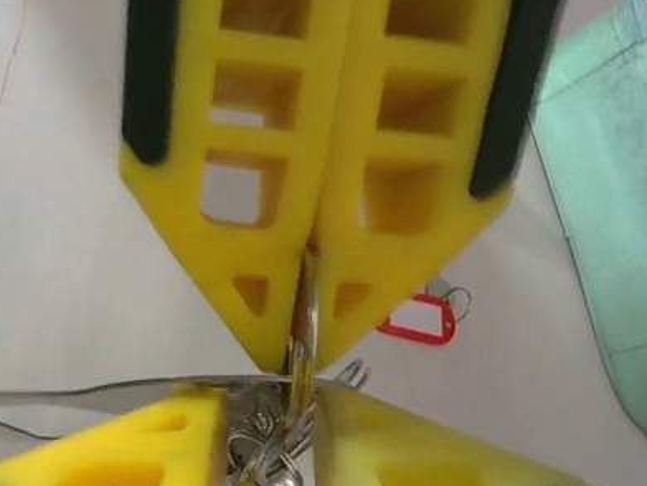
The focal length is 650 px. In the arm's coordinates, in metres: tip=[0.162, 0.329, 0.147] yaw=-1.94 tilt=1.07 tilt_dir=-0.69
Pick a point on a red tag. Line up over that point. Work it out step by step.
Red tag: at (425, 319)
Spot straight below the gripper: (271, 420)
Error right in the image ~ 0.158 m
Error up in the image ~ 0.078 m
Image right, in the arm's axes = (cos(yaw), sin(yaw)) = (cos(-1.94), sin(-1.94)) = (-0.361, -0.933)
Image up, in the arm's axes = (-sin(yaw), cos(yaw)) = (0.933, -0.361)
Move = error right * image right + error up * image up = 0.158 * (-0.361, -0.933) + 0.078 * (0.933, -0.361) = (0.016, -0.176) m
Target = tip + move = (0.162, 0.329) + (0.016, -0.176) = (0.178, 0.153) m
Distance to move = sqrt(0.016**2 + (-0.176)**2) = 0.177 m
Lined up before moving (within 0.02 m)? 0.177 >= 0.02, so no
